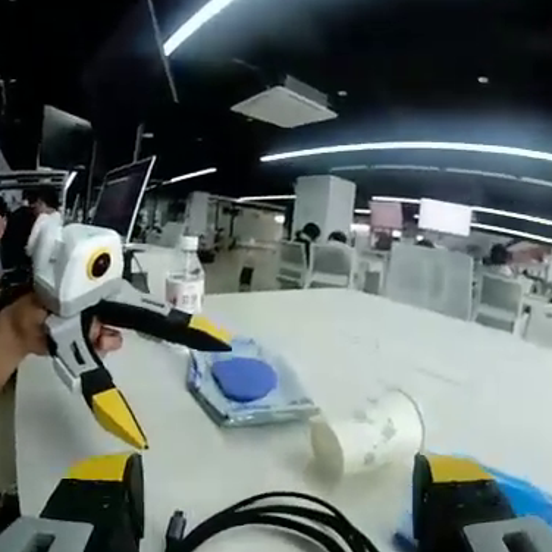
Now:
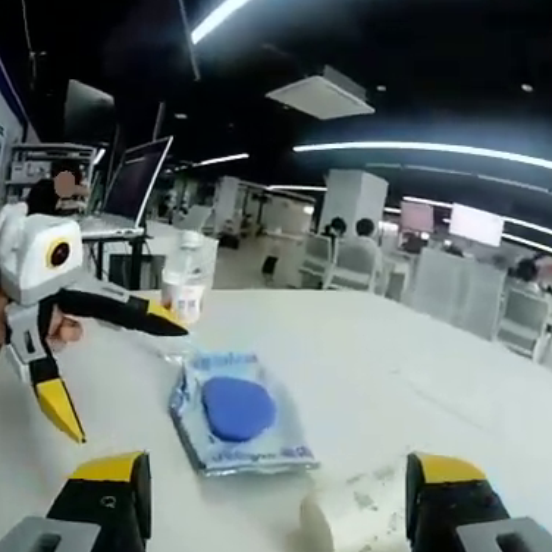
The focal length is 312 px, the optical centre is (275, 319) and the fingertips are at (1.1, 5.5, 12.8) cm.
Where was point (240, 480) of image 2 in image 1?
[254, 429]
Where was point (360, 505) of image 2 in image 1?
[358, 421]
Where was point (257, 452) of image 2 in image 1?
[269, 404]
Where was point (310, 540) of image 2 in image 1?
[322, 462]
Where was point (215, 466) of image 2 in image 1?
[236, 414]
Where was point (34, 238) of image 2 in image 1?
[74, 249]
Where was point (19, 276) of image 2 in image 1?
[59, 288]
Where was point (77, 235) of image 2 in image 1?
[117, 245]
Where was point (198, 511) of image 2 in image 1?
[223, 454]
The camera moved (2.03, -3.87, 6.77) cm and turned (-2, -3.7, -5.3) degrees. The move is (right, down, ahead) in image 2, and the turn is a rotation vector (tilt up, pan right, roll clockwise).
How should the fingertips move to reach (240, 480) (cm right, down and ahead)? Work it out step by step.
In image 1: (254, 429)
Lens distortion: too large to triangulate
Estimated depth ≈ 24.3 cm
Right of the camera ≈ -3.1 cm
Down from the camera ≈ 13.9 cm
From the fingertips = (right, down, depth) − fingertips = (-3.1, 13.9, 24.3) − (1.1, 5.5, 12.8) = (-4.2, 8.4, 11.5) cm
Between the fingers? no
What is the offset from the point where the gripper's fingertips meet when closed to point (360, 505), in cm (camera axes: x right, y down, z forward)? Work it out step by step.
In image 1: (358, 421)
Lens distortion: too large to triangulate
Estimated depth ≈ 16.9 cm
Right of the camera ≈ 5.4 cm
Down from the camera ≈ 11.9 cm
From the fingertips = (right, down, depth) − fingertips = (5.4, 11.9, 16.9) − (1.1, 5.5, 12.8) = (4.3, 6.4, 4.1) cm
Between the fingers? no
